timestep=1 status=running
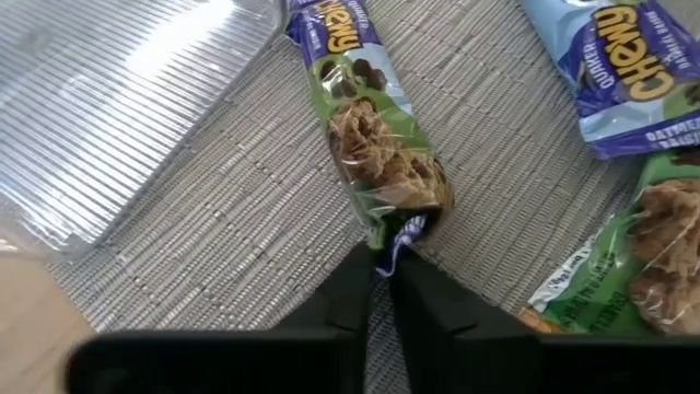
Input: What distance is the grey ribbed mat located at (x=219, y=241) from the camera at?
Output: About 11.4 centimeters.
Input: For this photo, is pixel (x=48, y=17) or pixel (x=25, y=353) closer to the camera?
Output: Pixel (x=25, y=353).
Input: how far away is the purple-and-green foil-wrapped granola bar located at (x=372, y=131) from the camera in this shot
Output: About 10.1 centimeters.
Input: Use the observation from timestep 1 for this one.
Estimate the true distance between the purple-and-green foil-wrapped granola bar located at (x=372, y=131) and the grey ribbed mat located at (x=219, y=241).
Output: About 6.0 centimeters.
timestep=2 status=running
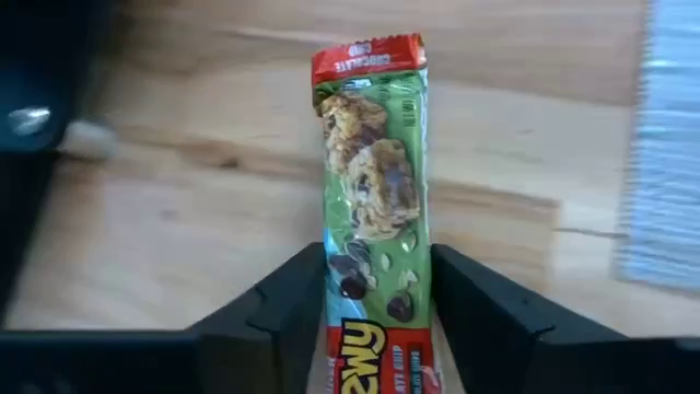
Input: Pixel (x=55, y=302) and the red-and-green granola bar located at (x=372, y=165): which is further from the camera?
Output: Pixel (x=55, y=302).
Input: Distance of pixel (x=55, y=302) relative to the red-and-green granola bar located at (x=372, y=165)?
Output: About 11.9 centimeters.
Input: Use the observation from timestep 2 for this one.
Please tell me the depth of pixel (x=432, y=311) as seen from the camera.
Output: About 9.7 centimeters.
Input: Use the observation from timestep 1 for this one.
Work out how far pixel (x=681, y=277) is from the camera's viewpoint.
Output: About 9.1 centimeters.
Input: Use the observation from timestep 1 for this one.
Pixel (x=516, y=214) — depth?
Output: About 11.1 centimeters.
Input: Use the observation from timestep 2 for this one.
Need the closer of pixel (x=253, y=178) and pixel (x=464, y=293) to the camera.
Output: Pixel (x=464, y=293).
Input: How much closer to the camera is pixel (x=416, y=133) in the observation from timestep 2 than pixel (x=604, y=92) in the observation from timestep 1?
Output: 2.6 centimeters.
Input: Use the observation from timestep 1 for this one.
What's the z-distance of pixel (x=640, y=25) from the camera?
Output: About 11.4 centimeters.
